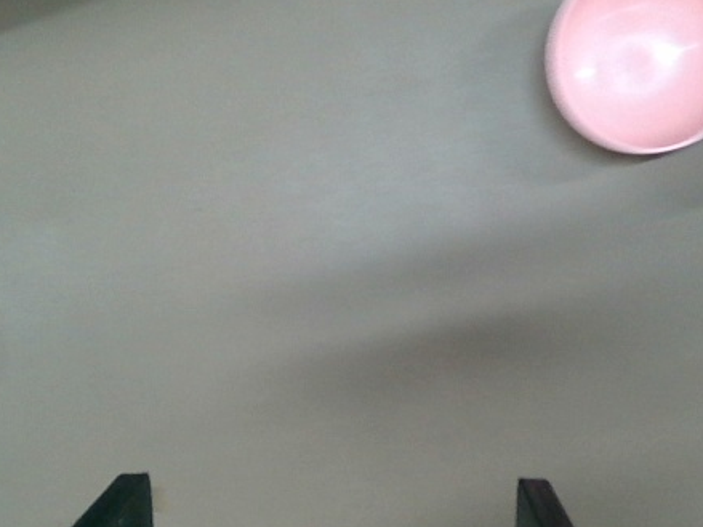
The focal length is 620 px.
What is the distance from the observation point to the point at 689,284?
47.9 cm

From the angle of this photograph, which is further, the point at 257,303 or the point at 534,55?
the point at 257,303

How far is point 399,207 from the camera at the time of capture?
504 mm

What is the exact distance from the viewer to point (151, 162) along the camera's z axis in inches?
20.79

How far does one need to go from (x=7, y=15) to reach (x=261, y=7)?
0.22 m

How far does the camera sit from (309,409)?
1.745 ft

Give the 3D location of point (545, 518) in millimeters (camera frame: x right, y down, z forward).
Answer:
(40, 52, 124)

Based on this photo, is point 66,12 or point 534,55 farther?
point 66,12

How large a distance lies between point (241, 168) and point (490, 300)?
23.2 centimetres

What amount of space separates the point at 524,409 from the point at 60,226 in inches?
16.74

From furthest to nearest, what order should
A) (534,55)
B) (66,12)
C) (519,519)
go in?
(66,12) → (534,55) → (519,519)

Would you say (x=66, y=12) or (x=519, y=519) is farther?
(x=66, y=12)

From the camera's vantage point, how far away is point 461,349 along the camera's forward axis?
1.669 feet

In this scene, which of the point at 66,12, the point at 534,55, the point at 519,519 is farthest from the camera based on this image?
the point at 66,12

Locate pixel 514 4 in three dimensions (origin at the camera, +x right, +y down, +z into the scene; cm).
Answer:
(12.7, -20.2, 47.5)

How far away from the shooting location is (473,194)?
1.623 feet

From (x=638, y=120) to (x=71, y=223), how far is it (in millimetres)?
471

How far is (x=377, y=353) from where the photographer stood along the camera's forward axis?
519mm

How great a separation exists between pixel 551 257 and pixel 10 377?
485mm

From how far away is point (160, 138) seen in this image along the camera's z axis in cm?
52.5

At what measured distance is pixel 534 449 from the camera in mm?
509

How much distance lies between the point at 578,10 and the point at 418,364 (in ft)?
0.97

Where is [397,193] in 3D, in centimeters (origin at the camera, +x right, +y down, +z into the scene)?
(3.8, -5.7, 50.3)
